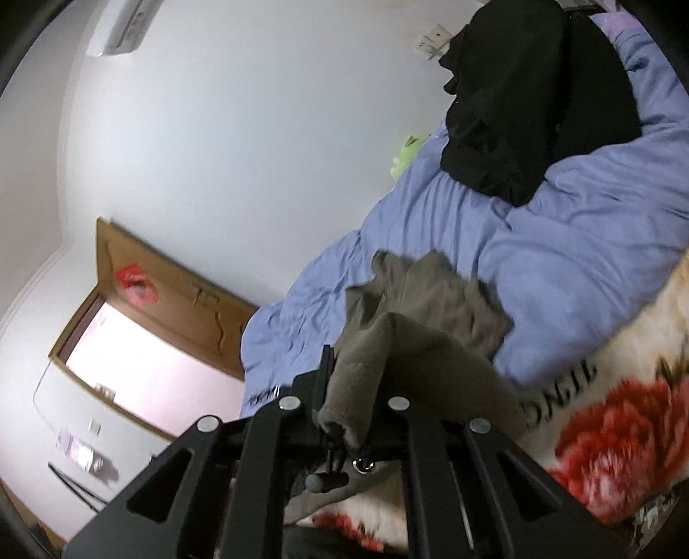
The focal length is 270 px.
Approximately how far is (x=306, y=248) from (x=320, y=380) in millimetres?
1266

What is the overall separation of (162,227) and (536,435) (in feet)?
5.765

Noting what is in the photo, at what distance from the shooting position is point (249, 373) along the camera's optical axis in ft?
3.851

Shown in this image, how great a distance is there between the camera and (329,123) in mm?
892

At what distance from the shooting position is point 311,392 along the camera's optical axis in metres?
0.088

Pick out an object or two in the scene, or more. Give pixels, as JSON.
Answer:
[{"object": "floral blanket", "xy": [616, 422]}]

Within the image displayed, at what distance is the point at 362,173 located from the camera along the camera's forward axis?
1.031 meters

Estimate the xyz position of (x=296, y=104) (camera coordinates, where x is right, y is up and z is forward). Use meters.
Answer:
(-0.191, 0.713, 0.838)

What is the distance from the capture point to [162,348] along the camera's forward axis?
6.062 feet

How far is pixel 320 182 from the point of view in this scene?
1.073 meters

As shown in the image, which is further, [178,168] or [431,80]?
[178,168]

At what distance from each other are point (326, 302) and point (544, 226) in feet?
2.328

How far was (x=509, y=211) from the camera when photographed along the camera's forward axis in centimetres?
39.4

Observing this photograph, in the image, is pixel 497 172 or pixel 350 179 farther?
pixel 350 179

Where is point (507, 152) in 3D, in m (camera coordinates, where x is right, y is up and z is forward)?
(0.239, 0.199, 0.298)

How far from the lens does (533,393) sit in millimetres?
258

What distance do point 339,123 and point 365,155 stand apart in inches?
6.62

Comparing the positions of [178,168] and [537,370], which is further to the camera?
[178,168]
